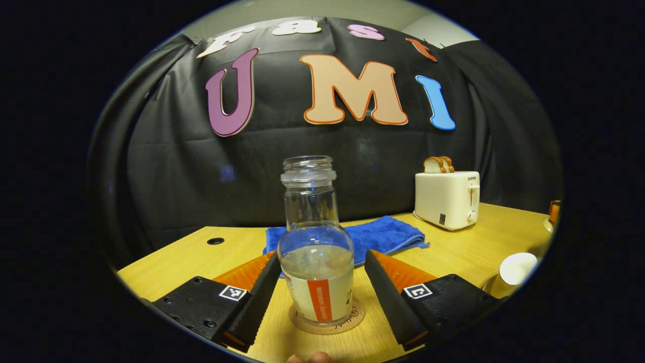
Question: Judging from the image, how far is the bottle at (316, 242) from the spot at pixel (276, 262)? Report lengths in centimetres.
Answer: Looks like 6.2 cm.

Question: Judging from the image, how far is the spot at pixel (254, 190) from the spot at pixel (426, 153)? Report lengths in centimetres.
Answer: Looks like 56.0 cm.

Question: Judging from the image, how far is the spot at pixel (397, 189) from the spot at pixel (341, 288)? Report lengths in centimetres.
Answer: Looks like 43.3 cm.

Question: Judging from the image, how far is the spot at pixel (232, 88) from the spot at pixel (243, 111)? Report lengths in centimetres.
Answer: Looks like 14.6 cm.

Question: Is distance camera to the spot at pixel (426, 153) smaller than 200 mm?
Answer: no

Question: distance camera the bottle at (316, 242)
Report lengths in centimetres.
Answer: 9.7 cm.

